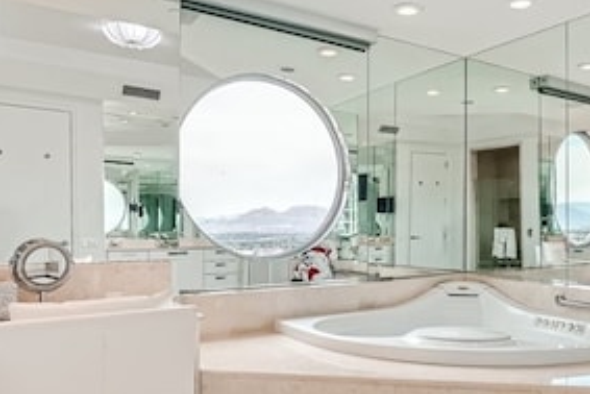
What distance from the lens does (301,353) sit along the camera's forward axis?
284 centimetres

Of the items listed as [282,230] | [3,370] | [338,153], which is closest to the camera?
[3,370]

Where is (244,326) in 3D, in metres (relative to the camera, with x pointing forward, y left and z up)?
(3.36, 0.27, -0.77)

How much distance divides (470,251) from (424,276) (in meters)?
0.48

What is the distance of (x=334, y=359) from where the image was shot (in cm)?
268

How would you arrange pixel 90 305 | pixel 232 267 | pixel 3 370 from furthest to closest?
pixel 232 267 → pixel 90 305 → pixel 3 370

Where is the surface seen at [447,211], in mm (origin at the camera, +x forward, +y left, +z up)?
(4408, -1268, -121)

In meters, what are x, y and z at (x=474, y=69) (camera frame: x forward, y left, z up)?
(4.28, -1.44, 1.01)

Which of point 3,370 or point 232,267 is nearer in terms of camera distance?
point 3,370

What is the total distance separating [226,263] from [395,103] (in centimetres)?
186

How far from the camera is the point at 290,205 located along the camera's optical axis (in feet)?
19.0

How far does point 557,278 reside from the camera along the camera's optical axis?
3478 mm

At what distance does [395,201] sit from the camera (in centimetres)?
432

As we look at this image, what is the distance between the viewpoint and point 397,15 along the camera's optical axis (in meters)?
3.50

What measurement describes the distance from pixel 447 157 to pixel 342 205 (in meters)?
1.03

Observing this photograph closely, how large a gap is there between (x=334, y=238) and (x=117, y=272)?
161cm

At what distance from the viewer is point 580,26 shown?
334 centimetres

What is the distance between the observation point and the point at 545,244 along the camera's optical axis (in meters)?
3.74

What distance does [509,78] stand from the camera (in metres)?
4.05

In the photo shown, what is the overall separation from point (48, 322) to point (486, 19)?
9.69ft

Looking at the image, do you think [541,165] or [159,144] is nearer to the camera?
[159,144]

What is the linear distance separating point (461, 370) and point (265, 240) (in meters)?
2.17
